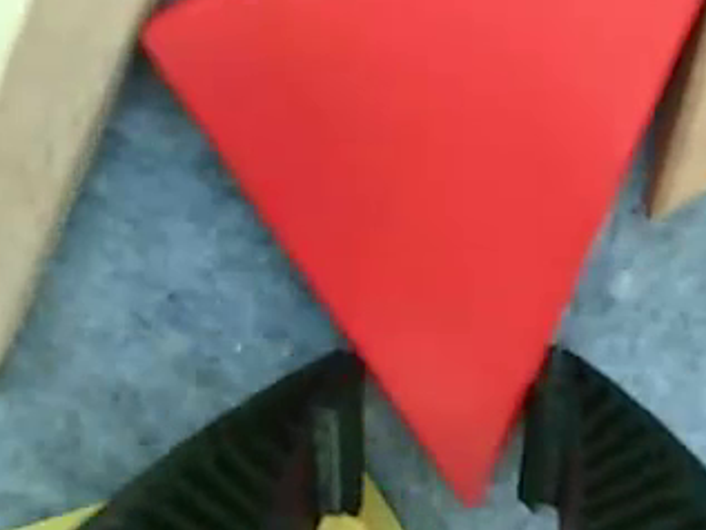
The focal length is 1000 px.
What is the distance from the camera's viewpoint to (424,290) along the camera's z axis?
4.17 inches

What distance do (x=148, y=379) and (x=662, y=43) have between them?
7.4 centimetres

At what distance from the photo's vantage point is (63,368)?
0.127 m

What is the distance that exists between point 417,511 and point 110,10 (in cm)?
7.6

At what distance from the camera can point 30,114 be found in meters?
0.099

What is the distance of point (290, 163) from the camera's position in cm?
9.9

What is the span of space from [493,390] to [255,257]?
0.031m

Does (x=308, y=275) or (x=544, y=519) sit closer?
(x=308, y=275)

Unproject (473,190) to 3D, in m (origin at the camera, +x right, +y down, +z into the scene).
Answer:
(0.012, -0.007, 0.099)

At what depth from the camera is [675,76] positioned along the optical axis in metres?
0.096

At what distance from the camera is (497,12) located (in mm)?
88

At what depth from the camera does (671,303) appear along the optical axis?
0.372 ft

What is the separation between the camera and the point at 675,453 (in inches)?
3.96

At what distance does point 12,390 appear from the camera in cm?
13.0

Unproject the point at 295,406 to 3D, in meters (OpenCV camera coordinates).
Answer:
(-0.006, 0.015, 0.111)

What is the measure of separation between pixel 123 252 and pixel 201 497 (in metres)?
0.033

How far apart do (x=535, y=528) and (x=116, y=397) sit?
57mm

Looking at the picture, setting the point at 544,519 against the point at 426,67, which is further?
the point at 544,519

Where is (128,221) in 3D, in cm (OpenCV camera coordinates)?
(-2.5, -0.5, 11.5)

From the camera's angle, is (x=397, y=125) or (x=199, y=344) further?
(x=199, y=344)

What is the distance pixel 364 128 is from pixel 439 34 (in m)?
0.012
